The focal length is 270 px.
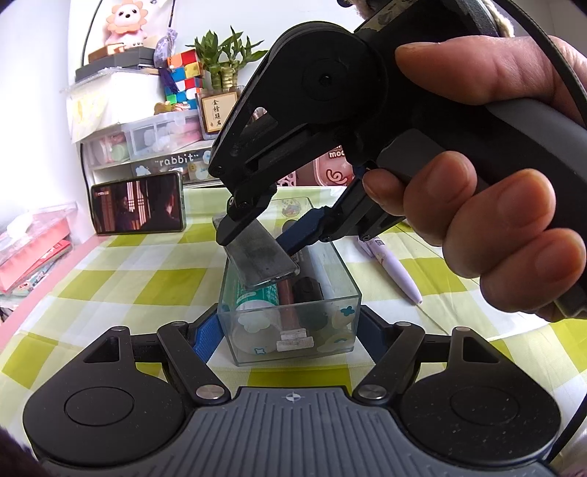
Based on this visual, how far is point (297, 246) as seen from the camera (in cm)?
17.2

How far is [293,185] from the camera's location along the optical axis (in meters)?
0.42

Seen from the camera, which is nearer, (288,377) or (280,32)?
(288,377)

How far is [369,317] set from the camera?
4.66 inches

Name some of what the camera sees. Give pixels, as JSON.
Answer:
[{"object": "clear box", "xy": [290, 323]}]

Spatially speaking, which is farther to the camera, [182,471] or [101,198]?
[101,198]

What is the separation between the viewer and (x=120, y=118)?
25.5 cm

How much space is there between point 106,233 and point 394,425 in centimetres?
41.1

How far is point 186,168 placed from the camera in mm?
316

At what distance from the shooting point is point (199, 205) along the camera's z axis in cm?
33.2

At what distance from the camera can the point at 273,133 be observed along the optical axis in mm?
102

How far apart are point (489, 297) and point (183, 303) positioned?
0.655 ft

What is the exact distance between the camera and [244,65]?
360mm

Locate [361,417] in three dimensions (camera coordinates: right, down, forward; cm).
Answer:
(1.6, 3.8, 5.2)

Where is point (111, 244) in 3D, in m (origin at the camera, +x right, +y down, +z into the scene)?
(-0.239, -0.004, 0.306)

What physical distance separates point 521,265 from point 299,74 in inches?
3.39

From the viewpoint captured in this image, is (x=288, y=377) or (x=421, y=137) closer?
(x=421, y=137)

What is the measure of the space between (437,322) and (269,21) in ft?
1.58
